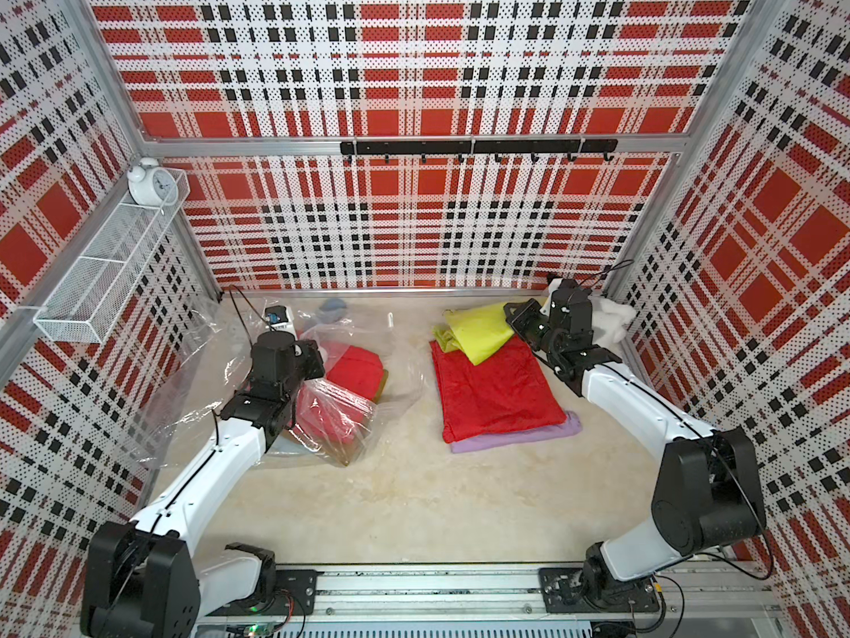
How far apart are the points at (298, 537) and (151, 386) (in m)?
0.491
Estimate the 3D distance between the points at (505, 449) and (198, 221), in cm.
94.5
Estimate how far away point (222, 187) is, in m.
1.008
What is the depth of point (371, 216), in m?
1.097
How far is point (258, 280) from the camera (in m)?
1.259
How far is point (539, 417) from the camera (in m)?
0.926
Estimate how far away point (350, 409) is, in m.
0.812
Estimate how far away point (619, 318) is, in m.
1.023
